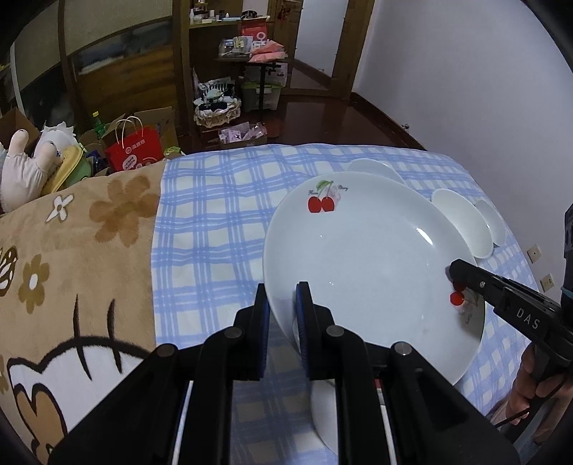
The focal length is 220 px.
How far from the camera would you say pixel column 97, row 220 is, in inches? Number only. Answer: 10.9
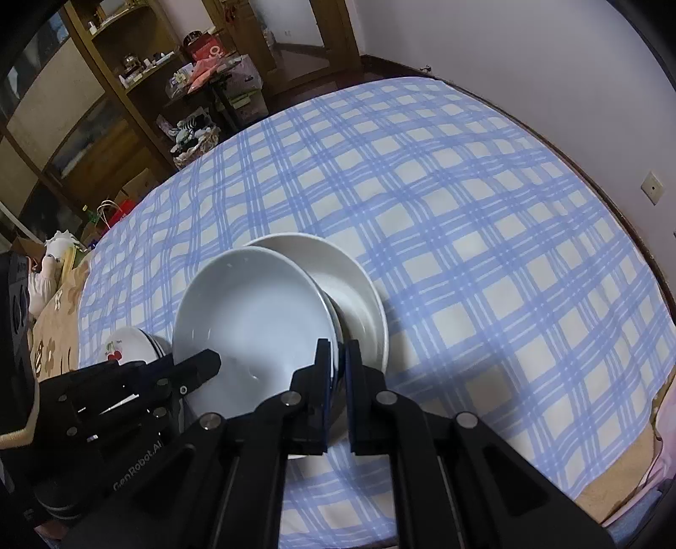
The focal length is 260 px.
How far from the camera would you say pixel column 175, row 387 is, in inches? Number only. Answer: 4.4
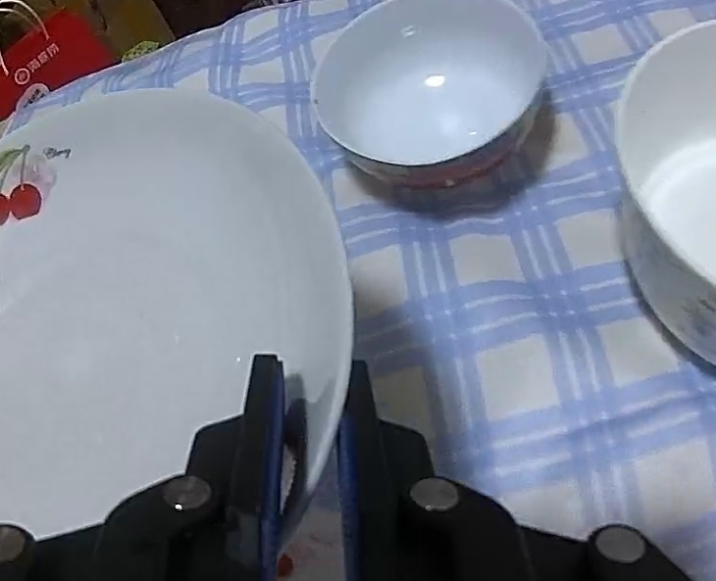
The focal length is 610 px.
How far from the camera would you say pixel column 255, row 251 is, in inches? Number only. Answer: 5.9
